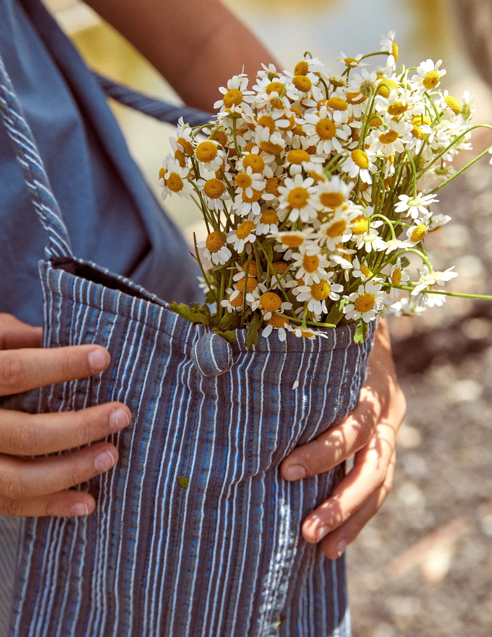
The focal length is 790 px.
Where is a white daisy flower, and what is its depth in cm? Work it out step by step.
Location: (298, 198)
Opposite edges: (294, 175), (304, 222)
Size in the image = √((304 - 294)² + (222 - 175)²) = 48 px
Actual size ≈ 2.2 cm
Depth = focal length · actual size / size in the image = 790 · 2.2 / 48 = 36.2 cm
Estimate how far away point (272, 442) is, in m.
0.461
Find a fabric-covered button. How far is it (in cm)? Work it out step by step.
Location: (212, 355)
Opposite edges: (205, 334), (219, 375)
Size in the image = √((219 - 205)² + (375 - 334)²) = 43 px
Actual size ≈ 2.4 cm
Depth = focal length · actual size / size in the image = 790 · 2.4 / 43 = 44.1 cm
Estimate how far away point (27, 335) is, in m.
0.497
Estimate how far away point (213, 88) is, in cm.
63.2
